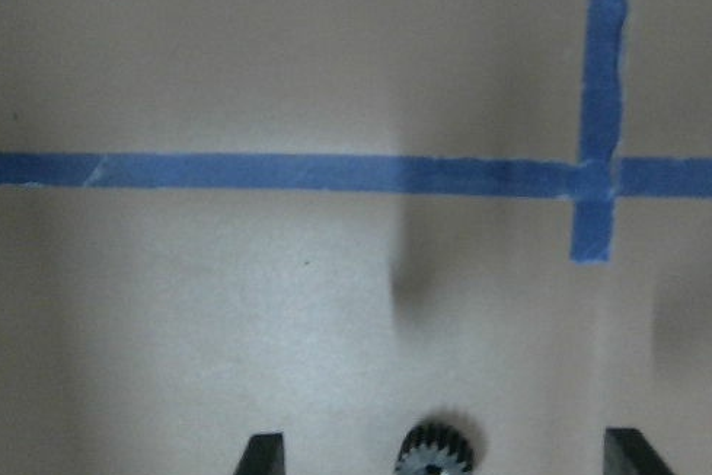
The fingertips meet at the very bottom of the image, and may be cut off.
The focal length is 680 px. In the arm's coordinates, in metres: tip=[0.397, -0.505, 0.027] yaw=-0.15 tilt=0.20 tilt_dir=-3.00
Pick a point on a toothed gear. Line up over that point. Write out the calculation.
Toothed gear: at (436, 455)
Where the gripper would land: (455, 398)
Offset right in the picture ≈ -0.006 m
Offset up in the picture ≈ -0.016 m
Picture right, in the arm's axes = (cos(yaw), sin(yaw)) = (cos(-0.15), sin(-0.15)) = (0.989, -0.149)
Picture up, in the arm's axes = (-sin(yaw), cos(yaw)) = (0.149, 0.989)
Move = offset right × picture right + offset up × picture up = -0.006 × (0.989, -0.149) + (-0.016) × (0.149, 0.989) = (-0.008, -0.015) m
Target = tip + move = (0.397, -0.505) + (-0.008, -0.015) = (0.389, -0.520) m
Length of the move = √((-0.008)² + (-0.015)²) = 0.017 m
Lined up before the move (within 0.02 m)? 0.017 < 0.02, so yes
